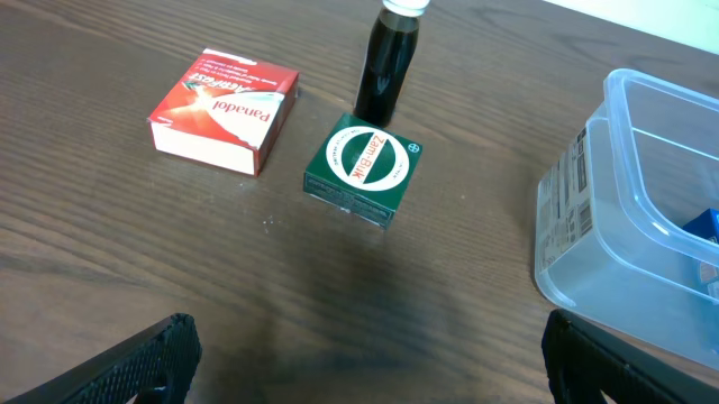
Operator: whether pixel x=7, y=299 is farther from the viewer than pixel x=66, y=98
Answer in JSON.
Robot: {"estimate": false}
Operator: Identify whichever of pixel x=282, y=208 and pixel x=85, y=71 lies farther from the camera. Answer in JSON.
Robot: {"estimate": "pixel x=85, y=71"}
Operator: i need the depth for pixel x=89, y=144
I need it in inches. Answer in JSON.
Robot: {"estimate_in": 9.3}
